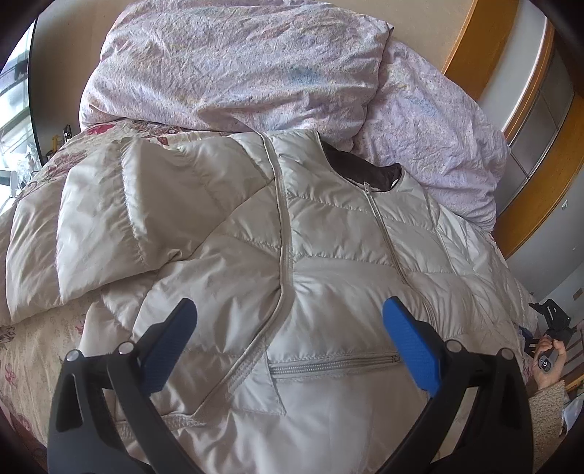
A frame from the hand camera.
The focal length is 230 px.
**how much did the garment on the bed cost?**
i can't tell what it cost from a photo.

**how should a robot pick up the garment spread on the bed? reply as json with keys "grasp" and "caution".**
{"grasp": "pinch a thick fold of the fabric near the collar and lift slowly", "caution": "avoid pulling on the zips or grabbing the bedding underneath"}

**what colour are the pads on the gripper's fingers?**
the pads are bright blue.

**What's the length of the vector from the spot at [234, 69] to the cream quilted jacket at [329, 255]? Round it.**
Taking depth into account, the spot at [234, 69] and the cream quilted jacket at [329, 255] are 36cm apart.

